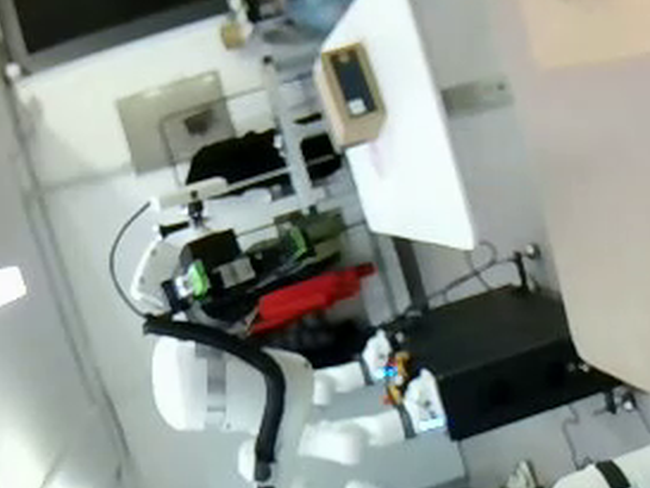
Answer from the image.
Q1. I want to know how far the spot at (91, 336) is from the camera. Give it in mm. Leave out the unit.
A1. 5755

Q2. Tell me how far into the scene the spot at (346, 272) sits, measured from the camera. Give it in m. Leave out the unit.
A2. 5.730

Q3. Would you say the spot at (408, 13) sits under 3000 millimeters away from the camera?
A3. yes

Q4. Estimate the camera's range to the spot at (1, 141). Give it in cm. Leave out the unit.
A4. 527.6

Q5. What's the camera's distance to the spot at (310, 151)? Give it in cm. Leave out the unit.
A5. 584.0

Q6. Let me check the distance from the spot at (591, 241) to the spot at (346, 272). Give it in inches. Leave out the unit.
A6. 187.8

